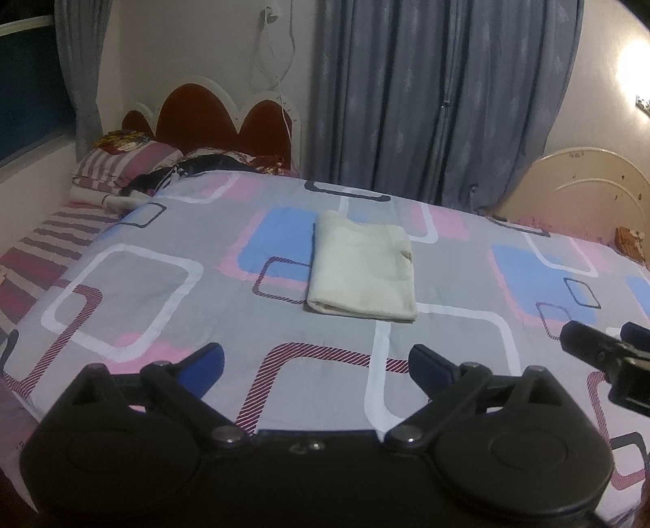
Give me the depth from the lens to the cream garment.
50.0 centimetres
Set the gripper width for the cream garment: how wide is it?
17.6 centimetres
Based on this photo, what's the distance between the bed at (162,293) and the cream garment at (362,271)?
33.0 centimetres
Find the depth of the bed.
44.0 centimetres
